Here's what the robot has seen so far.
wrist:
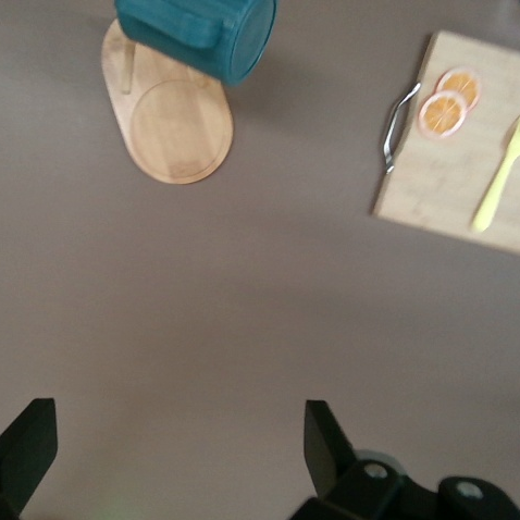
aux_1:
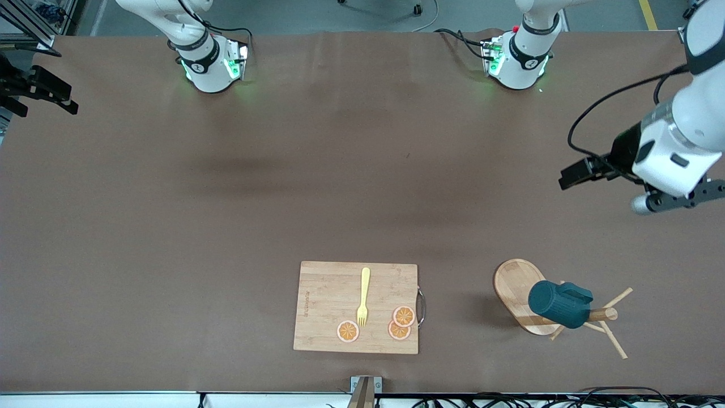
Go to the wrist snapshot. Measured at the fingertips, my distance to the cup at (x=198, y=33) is 27.4 cm.
